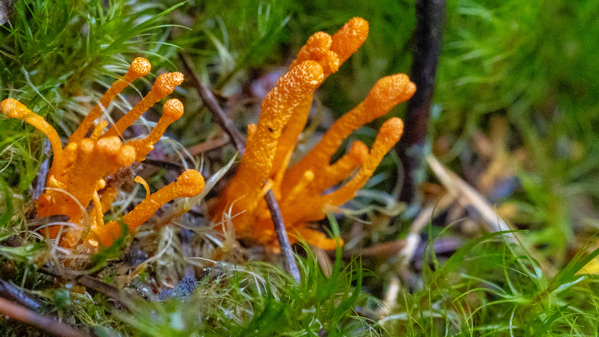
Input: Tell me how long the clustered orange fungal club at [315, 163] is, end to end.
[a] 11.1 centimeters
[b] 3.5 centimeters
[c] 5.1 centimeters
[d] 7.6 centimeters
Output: b
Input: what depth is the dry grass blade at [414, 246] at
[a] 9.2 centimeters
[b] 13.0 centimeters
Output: b
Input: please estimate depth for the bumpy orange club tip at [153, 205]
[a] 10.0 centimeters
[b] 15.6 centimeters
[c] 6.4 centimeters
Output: a
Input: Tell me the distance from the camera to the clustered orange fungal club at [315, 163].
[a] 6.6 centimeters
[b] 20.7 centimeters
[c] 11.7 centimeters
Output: c
